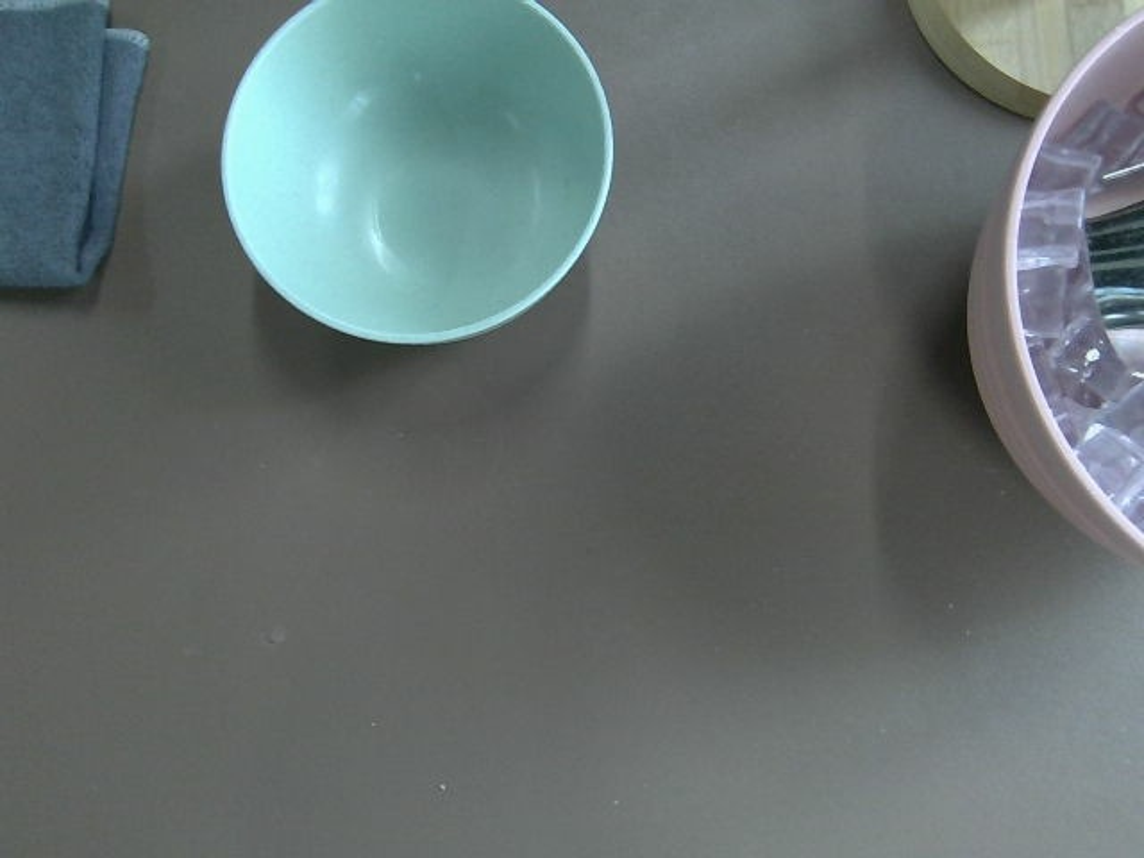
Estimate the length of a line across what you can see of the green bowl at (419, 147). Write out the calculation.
Actual size ≈ 13.3 cm
Opposite edges: (222, 171), (610, 171)
Size in pixels = 610 - 222 = 388 px
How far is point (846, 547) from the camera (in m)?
0.319
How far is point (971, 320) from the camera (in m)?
0.273
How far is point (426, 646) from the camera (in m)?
0.318
